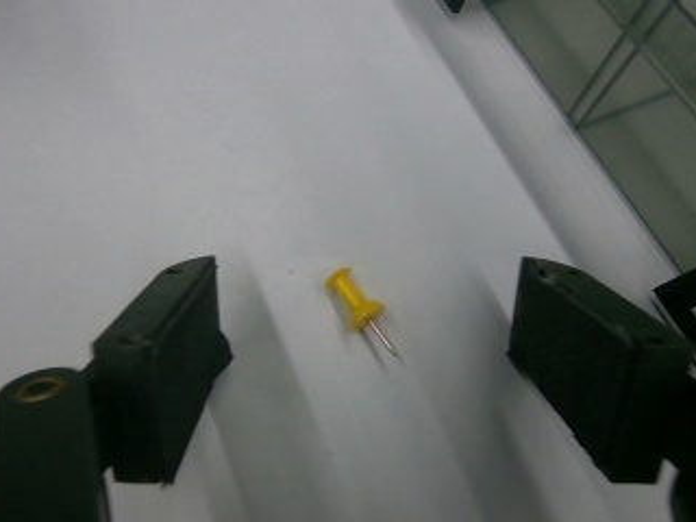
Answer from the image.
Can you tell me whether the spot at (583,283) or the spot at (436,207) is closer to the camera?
spot at (583,283)
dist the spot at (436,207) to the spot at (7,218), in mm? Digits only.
110
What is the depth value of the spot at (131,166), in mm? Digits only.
123
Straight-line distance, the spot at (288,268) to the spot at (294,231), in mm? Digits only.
10
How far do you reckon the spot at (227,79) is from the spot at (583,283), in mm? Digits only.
106
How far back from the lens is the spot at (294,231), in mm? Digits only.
117
